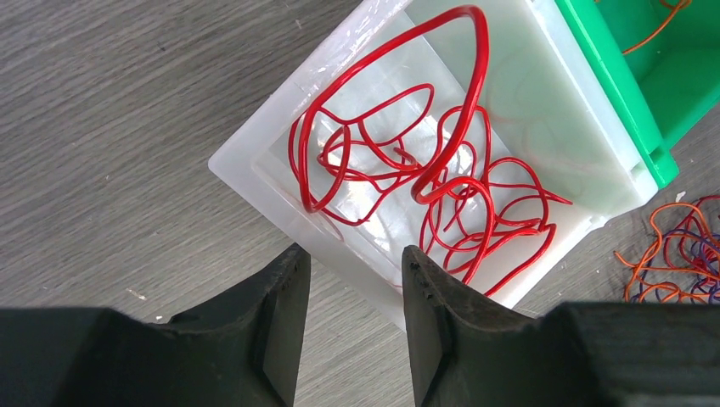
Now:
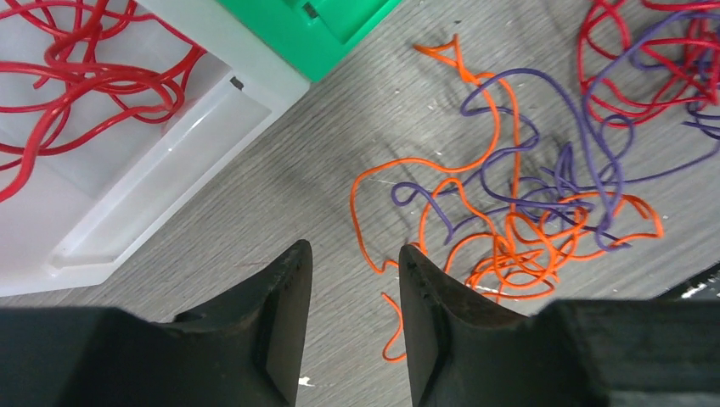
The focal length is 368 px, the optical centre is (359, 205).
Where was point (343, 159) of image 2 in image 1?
hidden
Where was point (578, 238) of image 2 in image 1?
hidden
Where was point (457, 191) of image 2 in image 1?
hidden
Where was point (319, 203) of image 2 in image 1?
hidden
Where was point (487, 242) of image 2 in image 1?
hidden
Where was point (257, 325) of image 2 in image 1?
on the gripper
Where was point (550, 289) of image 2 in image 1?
hidden
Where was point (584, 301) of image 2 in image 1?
on the gripper
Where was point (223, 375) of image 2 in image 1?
on the gripper
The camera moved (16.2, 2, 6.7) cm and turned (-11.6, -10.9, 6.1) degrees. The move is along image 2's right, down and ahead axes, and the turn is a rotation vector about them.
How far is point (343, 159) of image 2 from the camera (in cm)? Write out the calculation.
Same point in image 1: hidden, so can't triangulate
Depth by eye ≈ 17.1 cm
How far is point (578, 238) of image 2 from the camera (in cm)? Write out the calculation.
Same point in image 1: hidden, so can't triangulate
Depth by eye ≈ 20.6 cm
